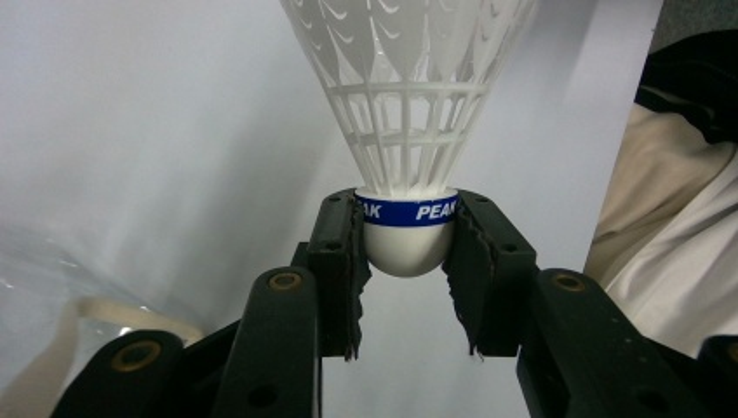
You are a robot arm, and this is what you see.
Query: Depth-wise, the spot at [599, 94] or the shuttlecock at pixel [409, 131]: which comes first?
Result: The shuttlecock at pixel [409, 131]
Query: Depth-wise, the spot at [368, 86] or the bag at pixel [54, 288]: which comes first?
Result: The spot at [368, 86]
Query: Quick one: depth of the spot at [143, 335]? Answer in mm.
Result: 61 mm
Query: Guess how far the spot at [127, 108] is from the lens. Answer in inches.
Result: 10.1 in
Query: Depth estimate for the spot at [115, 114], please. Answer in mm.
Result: 255 mm
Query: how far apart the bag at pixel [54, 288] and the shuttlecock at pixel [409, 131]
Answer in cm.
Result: 26.9 cm
